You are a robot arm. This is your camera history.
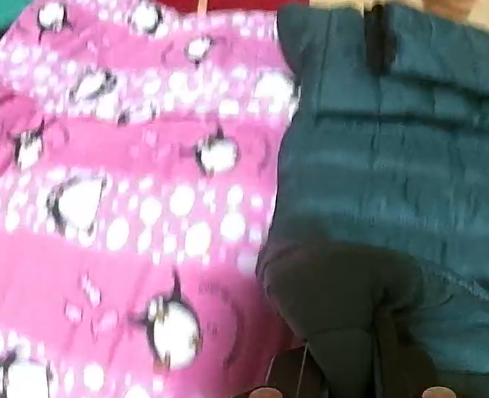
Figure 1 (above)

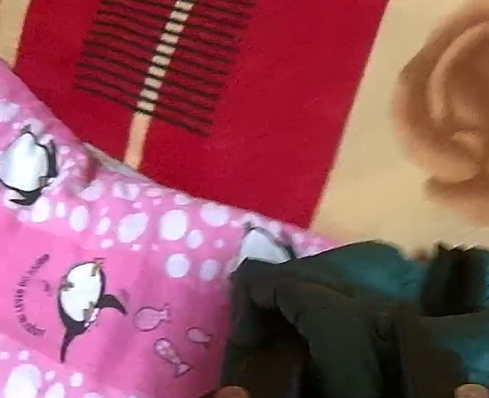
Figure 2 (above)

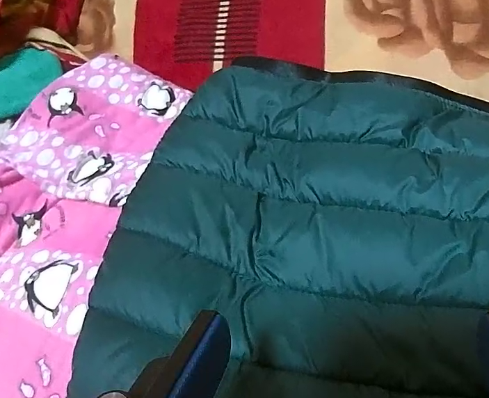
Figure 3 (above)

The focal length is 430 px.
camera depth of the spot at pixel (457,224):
16.7 centimetres
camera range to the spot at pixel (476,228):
16.3 centimetres
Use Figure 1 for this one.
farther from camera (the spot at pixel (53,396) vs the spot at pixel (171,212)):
The spot at pixel (171,212)
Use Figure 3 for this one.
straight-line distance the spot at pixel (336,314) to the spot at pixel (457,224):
6.6 centimetres
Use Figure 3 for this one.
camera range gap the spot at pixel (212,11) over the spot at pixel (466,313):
38.6 centimetres
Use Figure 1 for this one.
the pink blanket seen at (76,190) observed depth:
31.2 centimetres
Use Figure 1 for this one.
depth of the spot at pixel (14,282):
26.8 centimetres
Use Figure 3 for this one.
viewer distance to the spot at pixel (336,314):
15.9 centimetres
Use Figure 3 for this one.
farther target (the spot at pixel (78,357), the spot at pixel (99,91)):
The spot at pixel (99,91)
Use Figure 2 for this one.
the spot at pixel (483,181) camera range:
25.5 centimetres
